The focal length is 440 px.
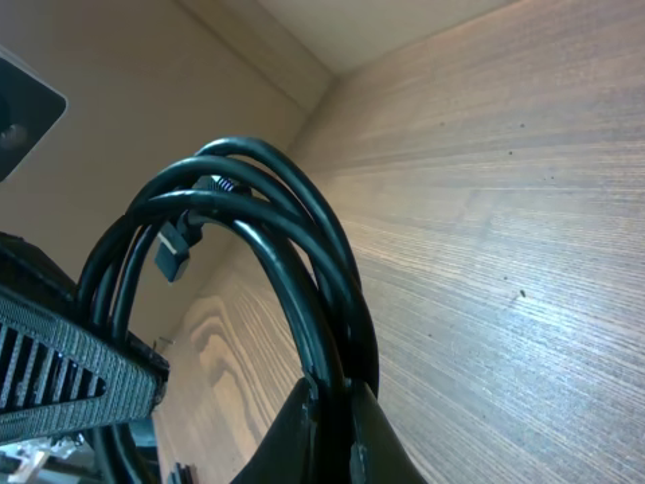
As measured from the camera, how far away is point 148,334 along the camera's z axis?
3.056 feet

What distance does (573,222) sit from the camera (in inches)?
12.55

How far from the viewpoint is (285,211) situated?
0.109 meters

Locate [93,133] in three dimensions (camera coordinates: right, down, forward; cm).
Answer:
(-43.5, -20.6, 83.6)

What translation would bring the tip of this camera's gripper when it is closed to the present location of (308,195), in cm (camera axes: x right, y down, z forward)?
(-0.6, -4.6, 1.7)

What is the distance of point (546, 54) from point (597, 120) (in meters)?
0.136

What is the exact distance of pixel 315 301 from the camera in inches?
3.99

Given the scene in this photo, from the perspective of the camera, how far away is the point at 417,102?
2.024 feet

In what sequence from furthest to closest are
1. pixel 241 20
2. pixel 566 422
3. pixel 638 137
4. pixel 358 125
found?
1. pixel 241 20
2. pixel 358 125
3. pixel 638 137
4. pixel 566 422

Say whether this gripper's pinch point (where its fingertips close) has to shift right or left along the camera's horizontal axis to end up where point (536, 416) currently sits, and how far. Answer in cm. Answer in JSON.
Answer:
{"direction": "right", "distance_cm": 13.2}

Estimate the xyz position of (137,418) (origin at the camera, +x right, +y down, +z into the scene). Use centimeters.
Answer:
(-5.9, 5.6, 14.0)

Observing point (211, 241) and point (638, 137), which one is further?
point (211, 241)

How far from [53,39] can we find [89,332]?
2.860ft

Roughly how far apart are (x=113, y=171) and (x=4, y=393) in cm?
81.0

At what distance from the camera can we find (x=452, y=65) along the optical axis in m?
0.594

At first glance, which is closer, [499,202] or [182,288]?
[499,202]

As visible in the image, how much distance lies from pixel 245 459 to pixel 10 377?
0.415 meters

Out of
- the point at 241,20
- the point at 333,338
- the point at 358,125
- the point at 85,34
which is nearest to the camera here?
the point at 333,338

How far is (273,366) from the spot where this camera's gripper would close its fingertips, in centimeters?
47.3

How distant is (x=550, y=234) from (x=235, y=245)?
693 millimetres

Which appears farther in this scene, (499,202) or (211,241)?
(211,241)

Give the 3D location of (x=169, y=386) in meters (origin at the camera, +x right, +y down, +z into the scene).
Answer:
(-0.276, 0.262, 0.795)

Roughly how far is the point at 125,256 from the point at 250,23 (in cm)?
90.6

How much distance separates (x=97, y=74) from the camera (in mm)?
828

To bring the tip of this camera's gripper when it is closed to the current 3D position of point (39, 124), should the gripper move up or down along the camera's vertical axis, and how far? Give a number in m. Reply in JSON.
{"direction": "up", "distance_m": 0.077}

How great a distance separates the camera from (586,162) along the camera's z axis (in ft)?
1.105

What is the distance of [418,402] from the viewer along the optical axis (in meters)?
0.345
